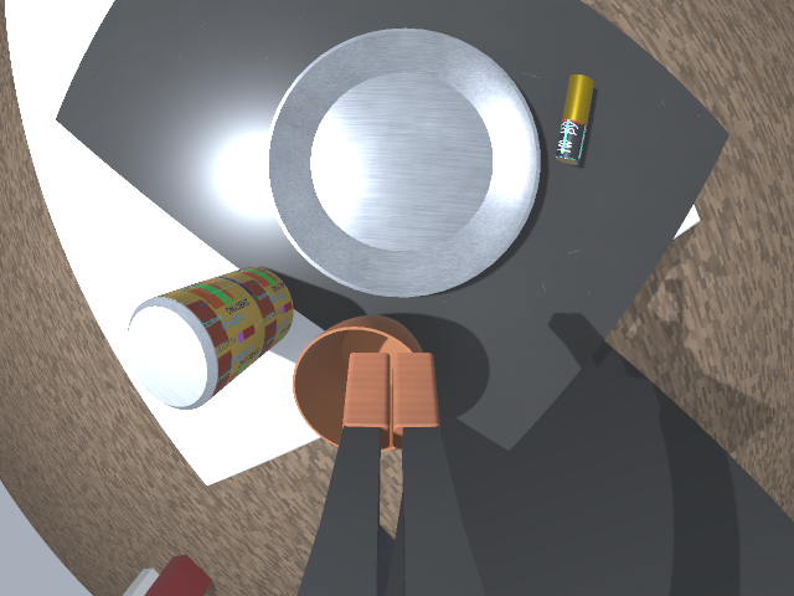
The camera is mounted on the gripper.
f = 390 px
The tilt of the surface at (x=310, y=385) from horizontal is 83 degrees.
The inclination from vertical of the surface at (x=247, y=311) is 0 degrees.
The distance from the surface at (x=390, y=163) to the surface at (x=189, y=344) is 17.7 centimetres.
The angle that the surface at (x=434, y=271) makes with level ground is 27 degrees.
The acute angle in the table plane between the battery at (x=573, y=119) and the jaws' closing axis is 77 degrees.
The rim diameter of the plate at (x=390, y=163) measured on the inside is 18.7 centimetres.
